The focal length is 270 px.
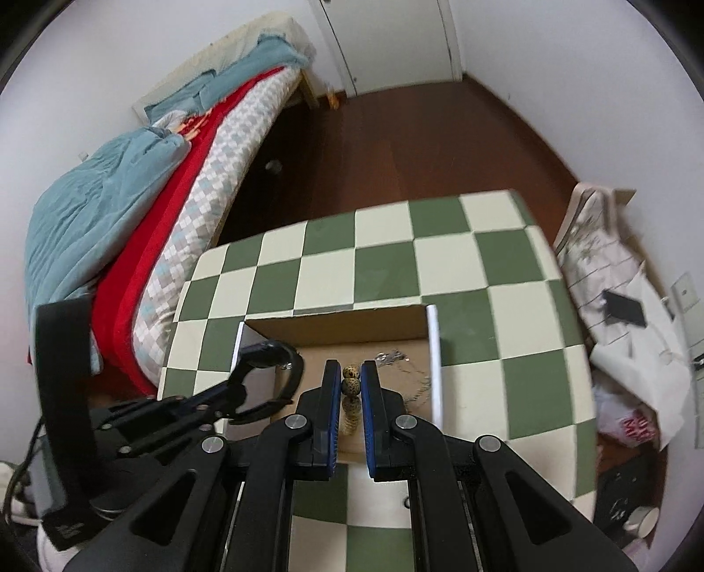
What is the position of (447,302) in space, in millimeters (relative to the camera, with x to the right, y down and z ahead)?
(101, 4, 269)

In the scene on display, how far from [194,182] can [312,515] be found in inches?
29.12

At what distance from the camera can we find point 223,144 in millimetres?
672

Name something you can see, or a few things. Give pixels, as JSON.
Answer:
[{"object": "watch", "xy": [282, 374]}, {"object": "wooden bead bracelet", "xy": [351, 386]}, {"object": "thin chain", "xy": [411, 369]}]

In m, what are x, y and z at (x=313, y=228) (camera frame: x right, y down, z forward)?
(-0.052, -0.102, 0.378)

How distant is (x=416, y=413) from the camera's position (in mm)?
225

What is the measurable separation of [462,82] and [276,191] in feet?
5.377

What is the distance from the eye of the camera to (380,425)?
77 millimetres

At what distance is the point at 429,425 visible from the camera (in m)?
0.073

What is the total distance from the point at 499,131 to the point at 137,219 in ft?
5.100

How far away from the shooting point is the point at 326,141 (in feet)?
4.460

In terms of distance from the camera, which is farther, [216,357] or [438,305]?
[216,357]

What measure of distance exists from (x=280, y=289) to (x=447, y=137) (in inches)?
48.37

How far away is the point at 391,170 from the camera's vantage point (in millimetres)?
1068

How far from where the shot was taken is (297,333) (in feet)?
0.856

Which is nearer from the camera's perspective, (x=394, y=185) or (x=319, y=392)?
(x=319, y=392)

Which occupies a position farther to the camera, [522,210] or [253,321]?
[522,210]

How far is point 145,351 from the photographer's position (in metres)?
0.368
